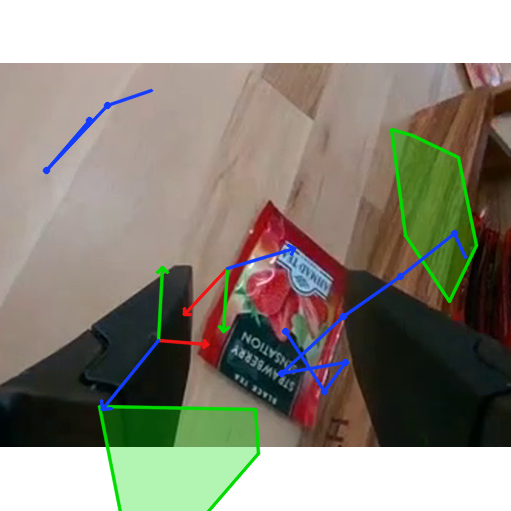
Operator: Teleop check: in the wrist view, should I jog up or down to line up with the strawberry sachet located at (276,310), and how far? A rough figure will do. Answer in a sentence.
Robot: In the end effector frame, the vertical misalignment between the approach axis and the strawberry sachet located at (276,310) is 59 mm down.
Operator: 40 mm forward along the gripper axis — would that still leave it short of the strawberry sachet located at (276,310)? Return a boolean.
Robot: True
